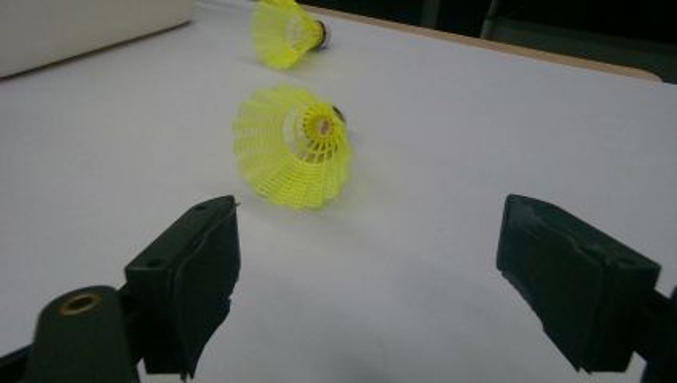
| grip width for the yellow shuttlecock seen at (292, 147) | 63 mm |
